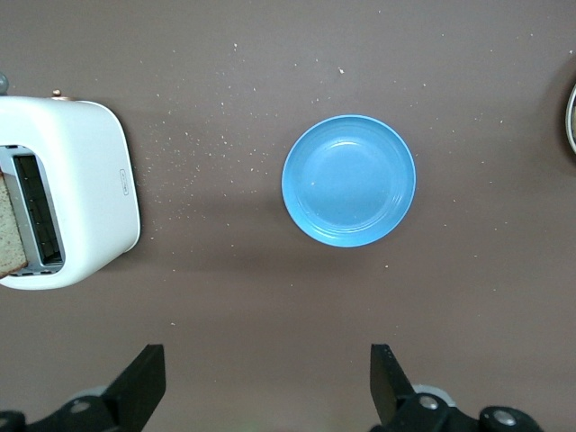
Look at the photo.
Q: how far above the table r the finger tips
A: ~15.6 inches.
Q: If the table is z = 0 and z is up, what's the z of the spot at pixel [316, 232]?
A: ~0.8 inches.
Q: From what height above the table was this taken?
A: ~21.2 inches.
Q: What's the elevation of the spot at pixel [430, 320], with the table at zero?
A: ~0.0 inches.
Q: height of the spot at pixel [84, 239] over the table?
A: ~6.1 inches.
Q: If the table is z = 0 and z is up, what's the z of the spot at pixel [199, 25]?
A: ~0.0 inches.
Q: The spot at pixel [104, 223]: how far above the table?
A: ~4.5 inches.
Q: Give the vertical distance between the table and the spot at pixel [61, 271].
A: ~6.5 inches.
